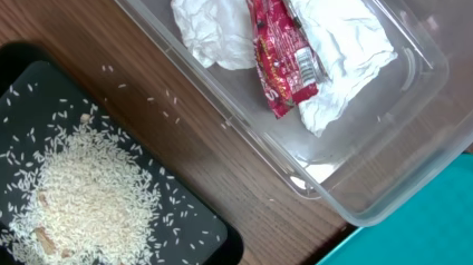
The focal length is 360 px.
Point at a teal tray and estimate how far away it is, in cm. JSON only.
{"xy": [464, 249], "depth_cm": 38.3}
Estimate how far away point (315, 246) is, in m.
0.375
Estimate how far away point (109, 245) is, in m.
0.358
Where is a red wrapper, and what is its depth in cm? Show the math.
Pixel: (288, 68)
Edges: (256, 46), (300, 32)
Span in the image = √((300 - 256)² + (46 - 32)²) = 46 px
Physical span ≈ 4.0 cm
Depth = focal length × physical span / span in the image = 360 × 4.0 / 46 = 31.3 cm
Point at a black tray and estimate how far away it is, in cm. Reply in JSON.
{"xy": [20, 85], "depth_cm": 33.0}
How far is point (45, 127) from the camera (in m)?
0.338
